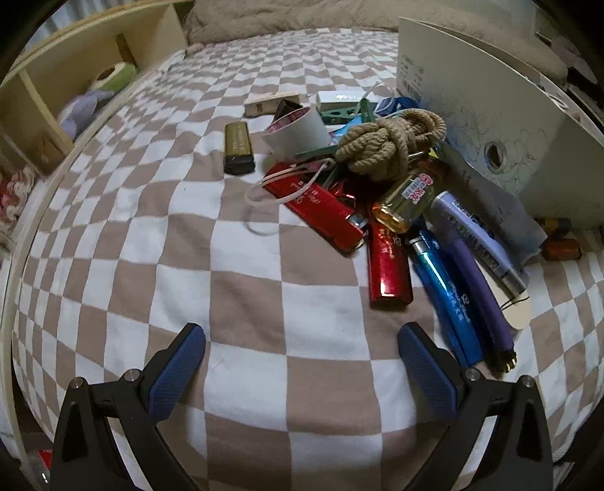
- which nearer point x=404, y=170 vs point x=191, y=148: point x=404, y=170
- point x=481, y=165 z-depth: 13 centimetres
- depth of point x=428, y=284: 11 centimetres
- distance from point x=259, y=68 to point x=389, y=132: 36 centimetres
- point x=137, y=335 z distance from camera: 10 centimetres
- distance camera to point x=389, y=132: 11 centimetres
